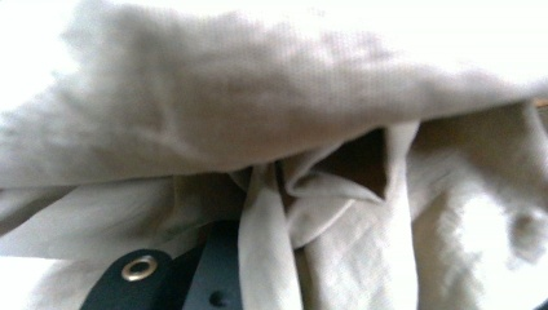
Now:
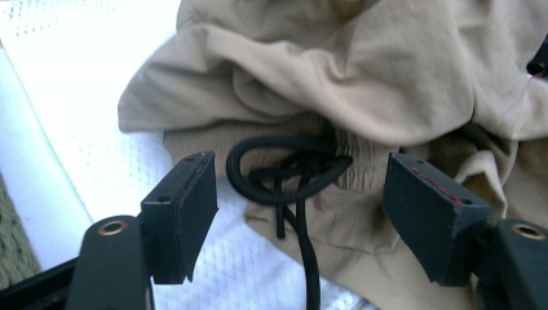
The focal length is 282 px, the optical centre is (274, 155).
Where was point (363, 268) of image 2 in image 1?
out of view
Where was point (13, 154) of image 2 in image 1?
out of view
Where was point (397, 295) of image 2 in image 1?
out of view
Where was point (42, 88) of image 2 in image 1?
out of view
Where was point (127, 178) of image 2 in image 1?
out of view
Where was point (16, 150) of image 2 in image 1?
out of view
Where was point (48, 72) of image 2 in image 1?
out of view
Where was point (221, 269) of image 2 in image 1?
out of view
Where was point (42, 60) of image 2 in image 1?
out of view
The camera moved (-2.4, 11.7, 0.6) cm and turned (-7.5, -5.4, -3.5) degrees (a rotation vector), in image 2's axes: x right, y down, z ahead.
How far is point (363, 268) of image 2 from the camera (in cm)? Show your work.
Match in image 1: out of view, so can't triangulate
Depth ≈ 17.9 cm
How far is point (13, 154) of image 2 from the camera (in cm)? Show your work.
Match in image 1: out of view, so can't triangulate
Depth ≈ 20.2 cm
